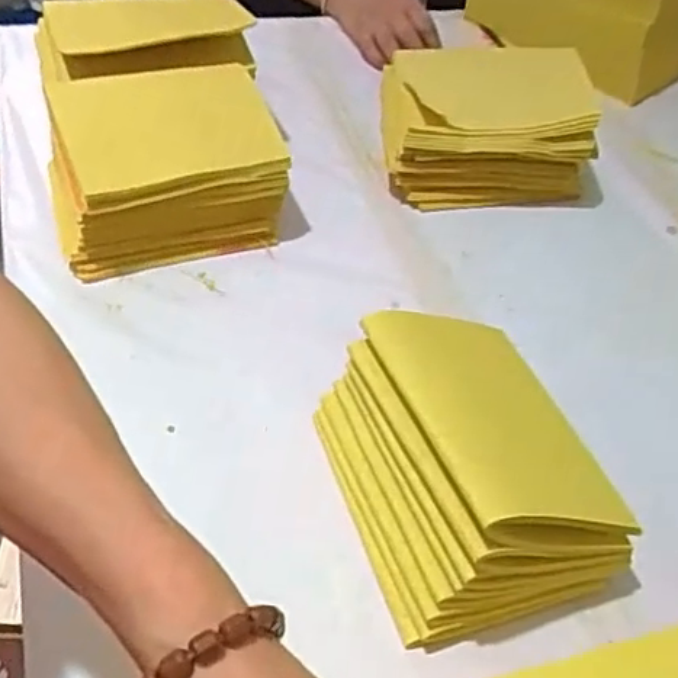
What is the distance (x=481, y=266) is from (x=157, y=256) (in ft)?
0.839

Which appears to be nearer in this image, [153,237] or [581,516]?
[581,516]

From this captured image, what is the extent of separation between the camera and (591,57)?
91.2 cm

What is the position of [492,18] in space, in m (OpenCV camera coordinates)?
(0.184, -0.385, 0.987)

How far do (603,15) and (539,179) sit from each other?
27.3 cm

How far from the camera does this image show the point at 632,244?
717 mm

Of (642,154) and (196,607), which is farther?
(642,154)

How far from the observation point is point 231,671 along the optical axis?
0.235m

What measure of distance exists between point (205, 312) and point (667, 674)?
0.399m

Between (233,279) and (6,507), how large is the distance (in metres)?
0.382

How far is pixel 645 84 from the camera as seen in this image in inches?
40.29

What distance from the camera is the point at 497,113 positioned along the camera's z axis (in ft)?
2.474

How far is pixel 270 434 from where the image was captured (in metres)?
0.558

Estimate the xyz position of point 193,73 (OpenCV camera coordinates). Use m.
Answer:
(-0.117, -0.213, 0.655)

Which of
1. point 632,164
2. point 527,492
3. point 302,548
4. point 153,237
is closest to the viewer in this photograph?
point 527,492

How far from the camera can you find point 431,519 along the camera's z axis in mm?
445

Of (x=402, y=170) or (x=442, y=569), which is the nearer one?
(x=442, y=569)

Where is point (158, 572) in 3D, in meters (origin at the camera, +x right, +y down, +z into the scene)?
(-0.054, 0.070, 0.249)

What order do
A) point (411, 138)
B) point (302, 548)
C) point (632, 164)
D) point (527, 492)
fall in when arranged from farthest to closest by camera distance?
point (632, 164), point (411, 138), point (302, 548), point (527, 492)

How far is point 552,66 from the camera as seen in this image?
743 millimetres

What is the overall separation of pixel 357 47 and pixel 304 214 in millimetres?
312

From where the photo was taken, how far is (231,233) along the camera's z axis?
2.139ft

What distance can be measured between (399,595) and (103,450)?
24.5cm
